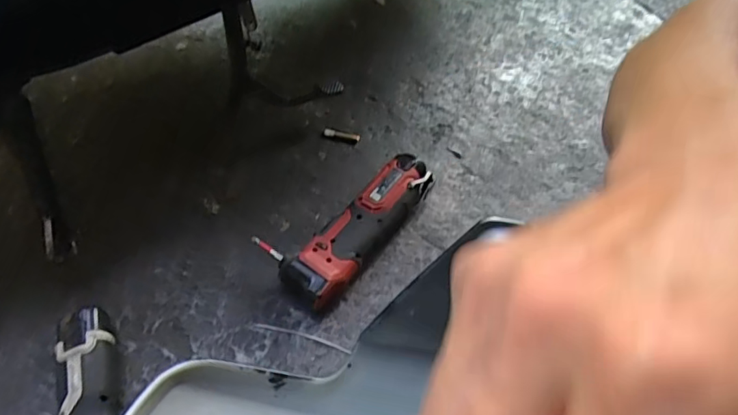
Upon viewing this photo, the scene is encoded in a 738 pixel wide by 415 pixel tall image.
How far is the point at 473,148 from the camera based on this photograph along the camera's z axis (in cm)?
75.6

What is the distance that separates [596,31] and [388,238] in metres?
0.71

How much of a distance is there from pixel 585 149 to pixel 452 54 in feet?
0.86

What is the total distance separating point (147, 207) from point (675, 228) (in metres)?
0.61

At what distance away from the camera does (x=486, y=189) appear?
715 millimetres

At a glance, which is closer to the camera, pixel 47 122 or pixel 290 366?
pixel 290 366

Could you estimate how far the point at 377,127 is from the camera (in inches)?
29.29

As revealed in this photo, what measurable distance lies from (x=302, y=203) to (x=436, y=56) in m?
0.37

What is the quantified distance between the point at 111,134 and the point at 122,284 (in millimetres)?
224

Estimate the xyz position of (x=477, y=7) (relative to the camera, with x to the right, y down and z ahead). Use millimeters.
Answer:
(212, -390, 1033)

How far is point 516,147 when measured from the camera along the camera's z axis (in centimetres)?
76.7

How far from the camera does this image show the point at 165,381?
0.26 metres

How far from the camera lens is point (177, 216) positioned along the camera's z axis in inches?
24.92

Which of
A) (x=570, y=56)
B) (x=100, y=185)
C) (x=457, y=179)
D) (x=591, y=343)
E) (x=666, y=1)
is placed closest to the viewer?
(x=591, y=343)

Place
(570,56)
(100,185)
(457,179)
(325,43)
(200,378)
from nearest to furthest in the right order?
(200,378) < (100,185) < (457,179) < (325,43) < (570,56)

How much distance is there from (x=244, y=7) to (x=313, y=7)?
28.6 cm

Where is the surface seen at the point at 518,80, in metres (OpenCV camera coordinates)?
(0.250, -0.212, 0.882)

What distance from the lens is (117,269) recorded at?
585 millimetres

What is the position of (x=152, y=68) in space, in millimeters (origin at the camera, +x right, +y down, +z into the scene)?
(-309, -199, 756)

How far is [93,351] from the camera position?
496 mm

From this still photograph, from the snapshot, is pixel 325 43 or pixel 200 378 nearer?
pixel 200 378

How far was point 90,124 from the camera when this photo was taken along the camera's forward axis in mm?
692

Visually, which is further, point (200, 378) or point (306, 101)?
point (306, 101)
